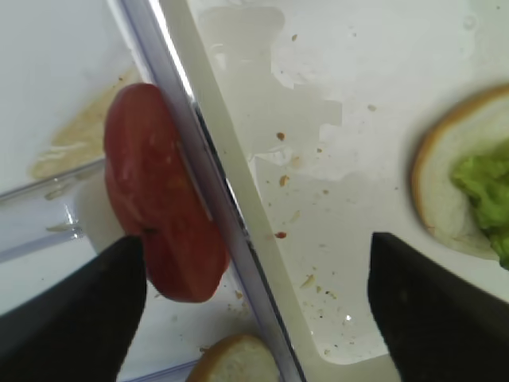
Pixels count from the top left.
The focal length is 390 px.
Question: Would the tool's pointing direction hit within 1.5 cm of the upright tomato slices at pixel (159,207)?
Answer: no

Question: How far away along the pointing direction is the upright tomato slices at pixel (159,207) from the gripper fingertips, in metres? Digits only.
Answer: 0.024

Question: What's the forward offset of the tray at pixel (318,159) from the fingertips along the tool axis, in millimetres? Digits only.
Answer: 82

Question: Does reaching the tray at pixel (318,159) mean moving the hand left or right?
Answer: right

